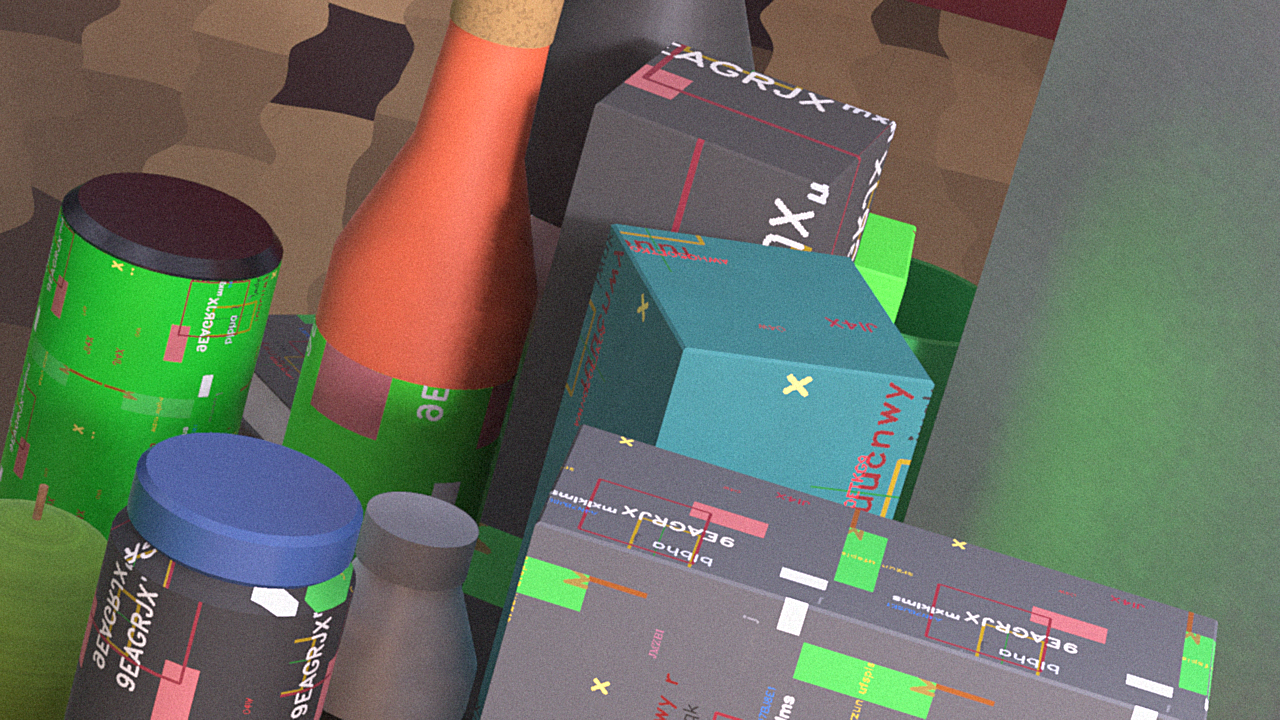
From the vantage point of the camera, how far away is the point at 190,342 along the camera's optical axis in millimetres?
1440

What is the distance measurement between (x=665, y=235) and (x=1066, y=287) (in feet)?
0.58

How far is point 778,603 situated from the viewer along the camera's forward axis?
1.17 m

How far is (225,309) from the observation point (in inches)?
56.70

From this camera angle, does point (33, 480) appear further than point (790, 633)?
Yes

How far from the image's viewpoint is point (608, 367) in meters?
1.31

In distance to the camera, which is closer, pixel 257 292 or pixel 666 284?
pixel 666 284

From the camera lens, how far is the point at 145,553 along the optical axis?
1.24m

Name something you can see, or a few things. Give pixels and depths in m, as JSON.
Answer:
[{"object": "can", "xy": [136, 336], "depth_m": 1.436}]

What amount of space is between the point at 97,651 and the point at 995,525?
0.33m

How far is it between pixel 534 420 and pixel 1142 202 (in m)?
0.19

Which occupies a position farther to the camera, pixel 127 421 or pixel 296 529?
pixel 127 421

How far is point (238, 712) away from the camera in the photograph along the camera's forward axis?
1248 millimetres

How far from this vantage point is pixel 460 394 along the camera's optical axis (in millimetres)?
1415

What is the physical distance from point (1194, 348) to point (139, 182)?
315mm

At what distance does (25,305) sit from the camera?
1673 mm

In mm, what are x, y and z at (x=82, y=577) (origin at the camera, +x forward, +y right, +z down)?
(1380, -154, 60)

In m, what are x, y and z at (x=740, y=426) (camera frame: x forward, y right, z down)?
(1.269, 0.025, 0.017)
